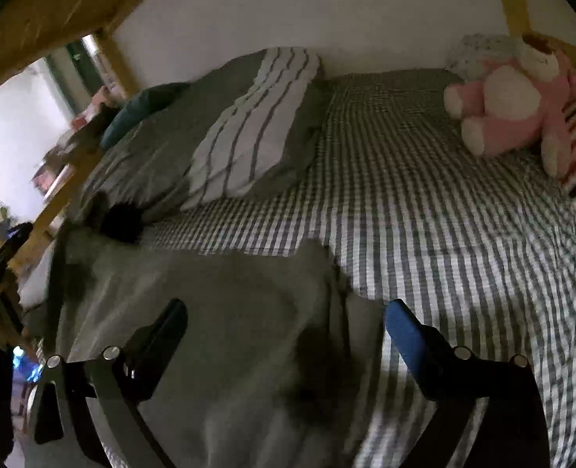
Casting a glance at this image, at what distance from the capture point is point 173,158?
1.714 ft

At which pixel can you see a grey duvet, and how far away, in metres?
[162,150], 0.586 metres

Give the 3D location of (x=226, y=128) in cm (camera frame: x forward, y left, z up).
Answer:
(48.4, 13.3, 23.0)

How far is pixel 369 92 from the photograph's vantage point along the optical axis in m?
0.61

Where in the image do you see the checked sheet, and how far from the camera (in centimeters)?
(445, 217), 24.2 centimeters

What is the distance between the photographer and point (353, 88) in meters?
0.68

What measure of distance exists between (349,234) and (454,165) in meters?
0.21

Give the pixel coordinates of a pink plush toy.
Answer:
[504, 103]

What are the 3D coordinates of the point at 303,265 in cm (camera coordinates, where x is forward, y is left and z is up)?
(26.0, -1.7, -3.3)

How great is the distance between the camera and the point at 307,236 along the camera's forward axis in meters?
0.30

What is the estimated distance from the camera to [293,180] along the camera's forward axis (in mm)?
417

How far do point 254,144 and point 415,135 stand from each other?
11.91 inches

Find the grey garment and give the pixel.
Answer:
[225, 335]

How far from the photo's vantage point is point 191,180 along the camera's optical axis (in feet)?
1.55

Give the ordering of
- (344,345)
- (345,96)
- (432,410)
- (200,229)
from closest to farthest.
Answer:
(432,410) → (344,345) → (200,229) → (345,96)

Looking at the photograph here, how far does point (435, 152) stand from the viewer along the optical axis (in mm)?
329

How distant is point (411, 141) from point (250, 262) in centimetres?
34.4

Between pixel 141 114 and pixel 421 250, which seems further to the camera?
pixel 141 114

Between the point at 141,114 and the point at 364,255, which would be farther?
the point at 141,114

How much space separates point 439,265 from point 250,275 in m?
0.20

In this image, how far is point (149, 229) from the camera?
1.702ft
